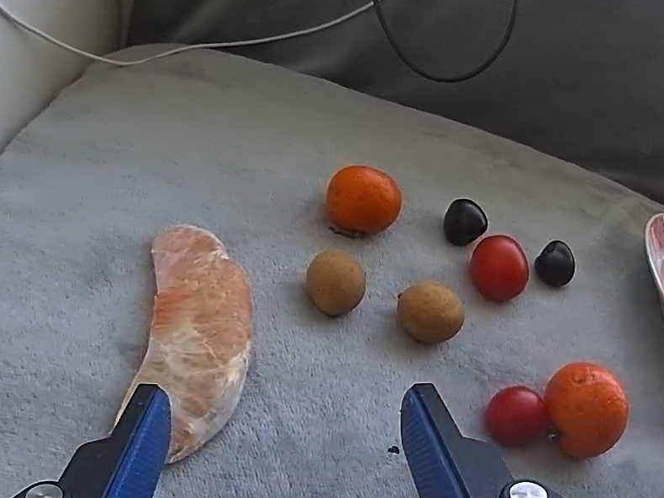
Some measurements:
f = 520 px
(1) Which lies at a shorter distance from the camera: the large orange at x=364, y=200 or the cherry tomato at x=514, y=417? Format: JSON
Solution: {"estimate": "cherry tomato"}
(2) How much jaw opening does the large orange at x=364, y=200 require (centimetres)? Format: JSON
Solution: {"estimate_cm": 3.7}
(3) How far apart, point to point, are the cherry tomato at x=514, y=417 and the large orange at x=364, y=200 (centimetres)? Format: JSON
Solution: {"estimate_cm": 11.8}
